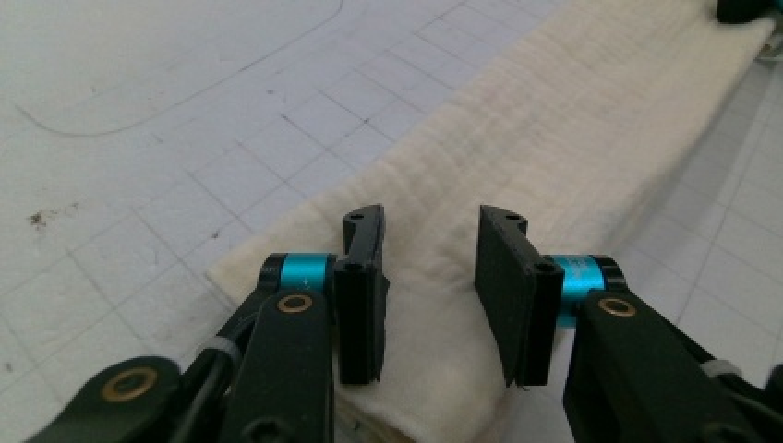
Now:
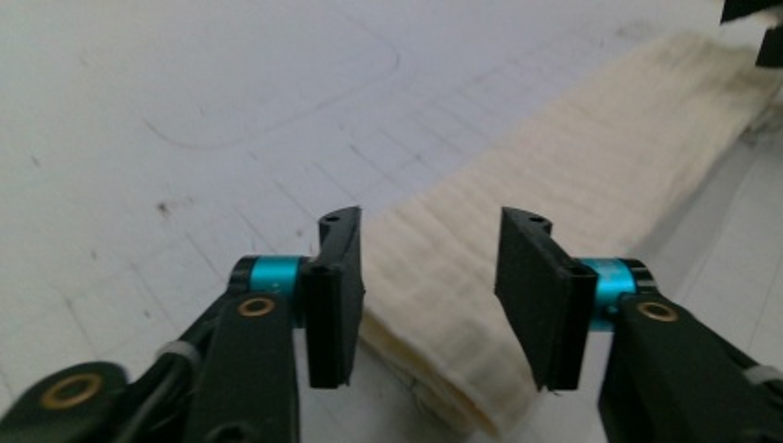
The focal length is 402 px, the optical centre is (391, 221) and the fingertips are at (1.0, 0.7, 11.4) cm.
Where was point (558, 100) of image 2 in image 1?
[536, 31]
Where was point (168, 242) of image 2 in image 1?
[44, 265]
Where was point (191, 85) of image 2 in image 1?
[79, 57]
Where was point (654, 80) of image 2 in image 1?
[650, 3]
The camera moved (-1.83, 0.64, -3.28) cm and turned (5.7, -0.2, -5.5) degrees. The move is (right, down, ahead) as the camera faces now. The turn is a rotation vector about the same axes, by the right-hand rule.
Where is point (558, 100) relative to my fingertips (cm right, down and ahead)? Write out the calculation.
Same point in image 1: (536, 31)
Lens distortion: small
With the camera's turn undone = (536, 31) rotated by (-5.7, 0.2, 5.5) degrees = (547, 92)
Parallax in x = 547 - 558 = -11 px
Pixels from centre = 547 - 391 = 156 px
Depth = (focal length * move right - pixels from centre * move ahead) / parallax = (402 * (-1.83) - 156 * (-3.28)) / (-11) = (-735.66 - (-511.68)) / (-11) = -223.98 / (-11) = 20.4 cm
Right of the camera = (x - centre x) * depth / focal length = (558 - 391) * 20.4 / 402 = 8.5 cm
Down from the camera = (y - centre y) * depth / focal length = (100 - 221) * 20.4 / 402 = -6.1 cm
Offset = (right, down, depth) - fingertips = (8.5, -6.1, 20.4) - (1.0, 0.7, 11.4) = (7.5, -6.8, 9.0) cm
Is that point where the fingertips would close? no
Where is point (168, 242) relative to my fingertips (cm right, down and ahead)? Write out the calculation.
Same point in image 1: (44, 265)
Lens distortion: small
With the camera's turn undone = (44, 265) rotated by (-5.7, 0.2, 5.5) degrees = (38, 272)
Parallax in x = 38 - 168 = -130 px
Pixels from centre = 38 - 391 = -353 px
Depth = (focal length * move right - pixels from centre * move ahead) / parallax = (402 * (-1.83) - (-353) * (-3.28)) / (-130) = (-735.66 - 1157.84) / (-130) = -1893.5 / (-130) = 14.6 cm
Right of the camera = (x - centre x) * depth / focal length = (168 - 391) * 14.6 / 402 = -8.1 cm
Down from the camera = (y - centre y) * depth / focal length = (242 - 221) * 14.6 / 402 = 0.8 cm
Offset = (right, down, depth) - fingertips = (-8.1, 0.8, 14.6) - (1.0, 0.7, 11.4) = (-9.1, 0.1, 3.2) cm
Is that point where the fingertips would close? no
